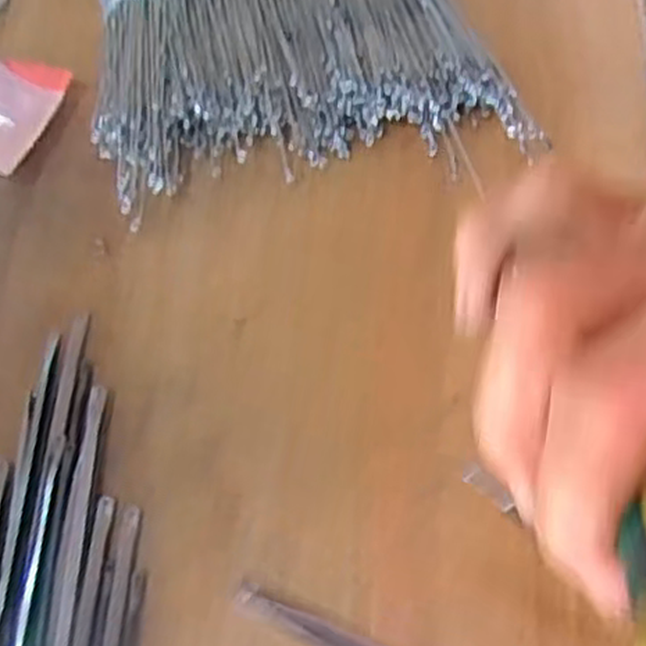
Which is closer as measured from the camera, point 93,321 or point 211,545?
point 211,545

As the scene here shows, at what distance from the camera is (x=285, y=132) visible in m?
0.325

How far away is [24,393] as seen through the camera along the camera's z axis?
0.962 ft

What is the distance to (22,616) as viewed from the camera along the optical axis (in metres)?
0.257

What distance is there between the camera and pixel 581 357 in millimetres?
150

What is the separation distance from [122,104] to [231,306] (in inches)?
3.47

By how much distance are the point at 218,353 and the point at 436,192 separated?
9.9 centimetres

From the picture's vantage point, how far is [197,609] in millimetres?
250

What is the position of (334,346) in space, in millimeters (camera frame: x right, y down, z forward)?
(5, 8, 289)

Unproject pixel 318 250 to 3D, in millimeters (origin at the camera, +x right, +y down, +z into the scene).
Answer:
(-1, -26, 307)

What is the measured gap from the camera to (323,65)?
33.2 cm

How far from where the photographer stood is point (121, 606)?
256 mm

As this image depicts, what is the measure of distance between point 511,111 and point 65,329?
0.178 m

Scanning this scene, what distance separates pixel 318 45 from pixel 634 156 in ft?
0.425

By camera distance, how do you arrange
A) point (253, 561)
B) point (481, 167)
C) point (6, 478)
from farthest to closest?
point (481, 167), point (6, 478), point (253, 561)

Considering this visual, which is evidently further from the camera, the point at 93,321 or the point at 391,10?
the point at 391,10

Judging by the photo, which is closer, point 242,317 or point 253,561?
point 253,561

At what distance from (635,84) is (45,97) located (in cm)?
23.0

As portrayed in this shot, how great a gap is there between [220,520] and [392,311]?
3.61 inches

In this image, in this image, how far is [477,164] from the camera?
1.035 ft

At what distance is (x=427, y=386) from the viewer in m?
0.279

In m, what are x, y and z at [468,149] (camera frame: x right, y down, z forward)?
(0.056, -0.066, 0.319)

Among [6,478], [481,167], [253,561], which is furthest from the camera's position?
[481,167]
